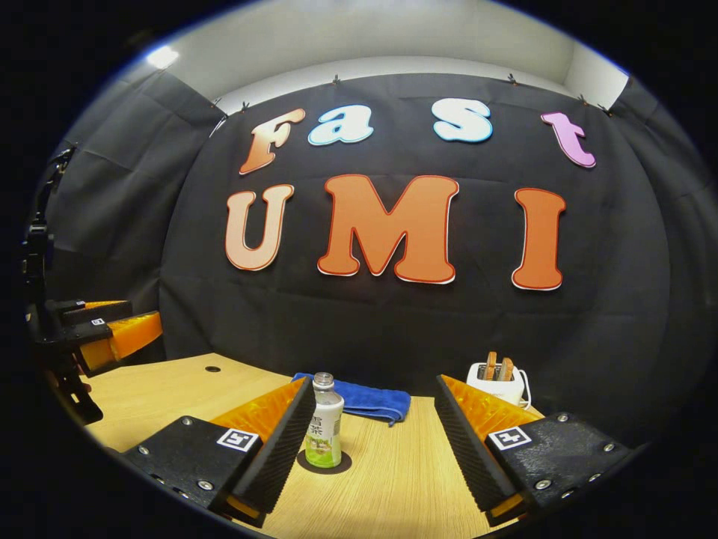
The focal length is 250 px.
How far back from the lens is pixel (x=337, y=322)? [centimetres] Its depth is about 57.2 centimetres.
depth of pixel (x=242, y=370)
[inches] Its depth is about 24.3 inches.
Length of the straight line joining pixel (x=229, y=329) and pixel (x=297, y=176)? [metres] Close to 0.577 metres.
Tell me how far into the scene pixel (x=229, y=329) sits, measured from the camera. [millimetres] Approximately 672 millimetres.
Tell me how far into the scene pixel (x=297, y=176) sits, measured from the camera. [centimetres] Roughly 64.8 centimetres.
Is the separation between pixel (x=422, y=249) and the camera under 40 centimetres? No.
